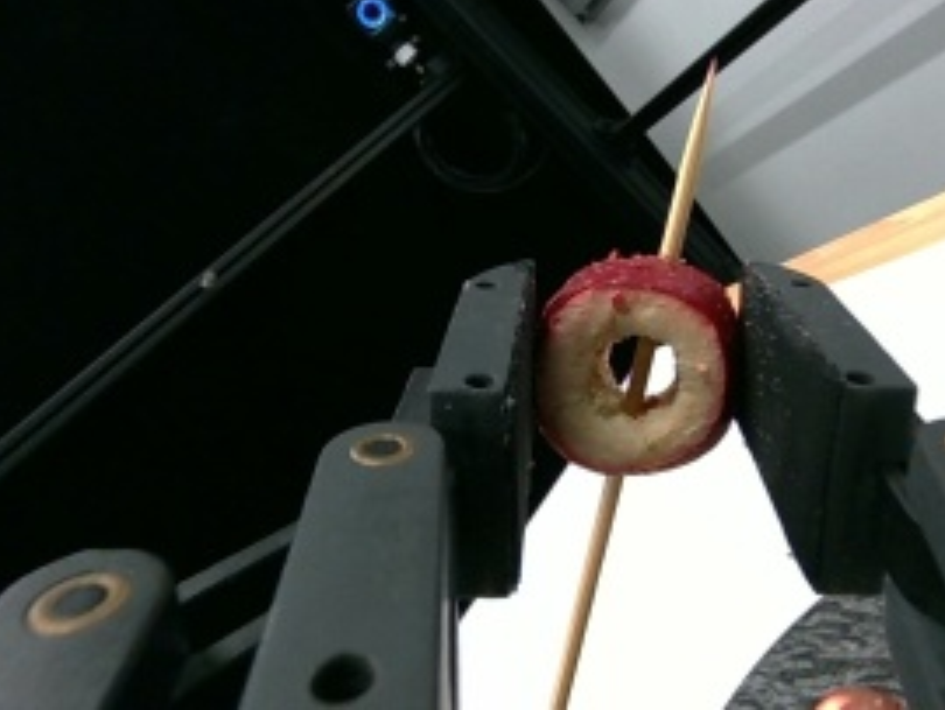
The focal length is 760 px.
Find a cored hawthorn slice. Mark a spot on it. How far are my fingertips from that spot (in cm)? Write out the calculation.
Where the fingertips would meet: at (639, 333), depth ≈ 11.2 cm
Cored hawthorn slice: at (645, 299), depth ≈ 10.3 cm
Forward = object depth − fingertip depth = 10.3 − 11.2 = -0.9 cm
Right of the fingertips ≈ 0.0 cm
Down from the fingertips ≈ -0.5 cm
Total distance = √(forward² + right² + down²) = √((-0.9)² + 0.0² + (-0.5)²) = 1.0 cm
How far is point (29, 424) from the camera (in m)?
1.009
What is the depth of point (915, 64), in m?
1.404
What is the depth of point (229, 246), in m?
1.245
